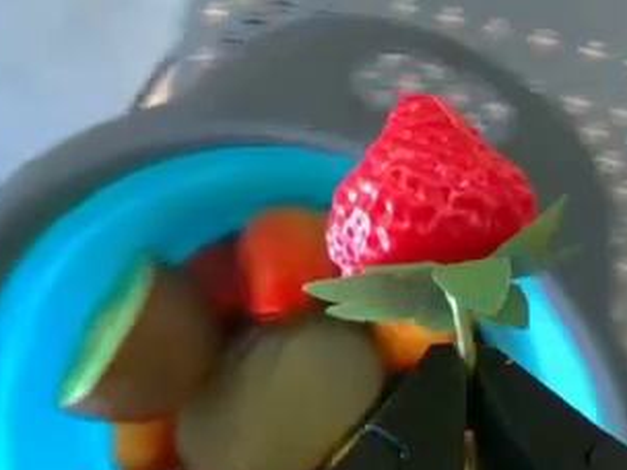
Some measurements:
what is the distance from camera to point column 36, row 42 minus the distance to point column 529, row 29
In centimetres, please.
115.5
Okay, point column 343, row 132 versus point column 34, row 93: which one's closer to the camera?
point column 343, row 132
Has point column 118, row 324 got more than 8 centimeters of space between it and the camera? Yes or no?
Yes.
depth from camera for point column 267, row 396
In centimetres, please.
19.2
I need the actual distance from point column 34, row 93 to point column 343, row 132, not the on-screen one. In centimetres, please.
136.2
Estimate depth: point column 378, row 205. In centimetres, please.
9.6
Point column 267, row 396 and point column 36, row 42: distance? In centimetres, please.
134.0
